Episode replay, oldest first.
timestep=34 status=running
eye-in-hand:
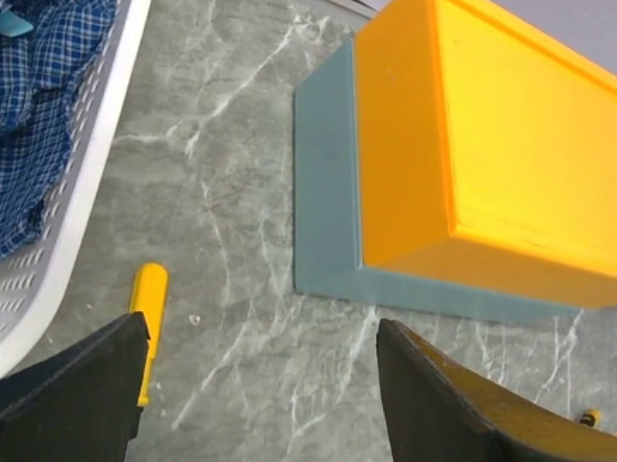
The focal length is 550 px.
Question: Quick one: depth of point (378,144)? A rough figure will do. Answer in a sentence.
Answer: As far as I can tell, point (378,144) is 33 centimeters from the camera.

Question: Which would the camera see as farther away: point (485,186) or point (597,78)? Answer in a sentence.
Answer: Ranking point (485,186) and point (597,78) by depth, the farther comes out as point (597,78).

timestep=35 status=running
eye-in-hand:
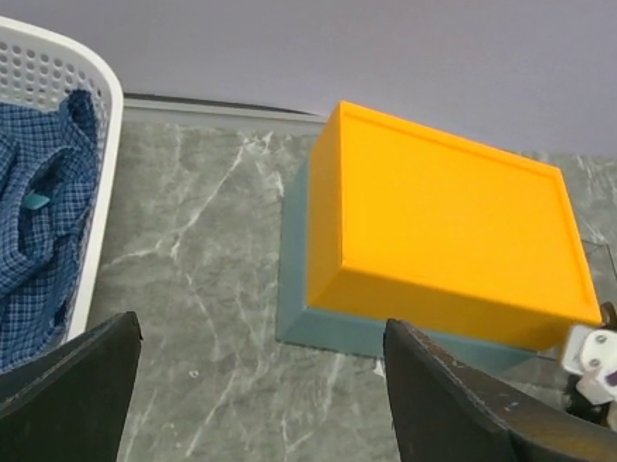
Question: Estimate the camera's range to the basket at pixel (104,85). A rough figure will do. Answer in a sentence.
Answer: Along the camera's viewing axis, the basket at pixel (104,85) is 47 centimeters out.

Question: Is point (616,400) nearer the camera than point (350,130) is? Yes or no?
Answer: Yes.

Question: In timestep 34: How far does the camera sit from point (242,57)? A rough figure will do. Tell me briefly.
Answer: The z-distance from the camera to point (242,57) is 42 centimeters.

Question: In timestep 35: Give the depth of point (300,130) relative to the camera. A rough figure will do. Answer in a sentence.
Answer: The estimated depth of point (300,130) from the camera is 66 centimeters.

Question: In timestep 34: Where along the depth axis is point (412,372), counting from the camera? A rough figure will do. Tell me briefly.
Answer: Point (412,372) has a depth from the camera of 11 centimeters.

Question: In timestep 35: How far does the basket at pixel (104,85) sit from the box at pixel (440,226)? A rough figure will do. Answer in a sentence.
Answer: The estimated distance from the basket at pixel (104,85) to the box at pixel (440,226) is 31 centimeters.

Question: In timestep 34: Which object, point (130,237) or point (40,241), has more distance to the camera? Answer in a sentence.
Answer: Between point (130,237) and point (40,241), the greater distance from the camera belongs to point (130,237).

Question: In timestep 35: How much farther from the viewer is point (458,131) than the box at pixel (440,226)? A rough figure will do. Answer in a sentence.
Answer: Behind the box at pixel (440,226), at a greater camera distance, sits point (458,131), by 32 centimeters.

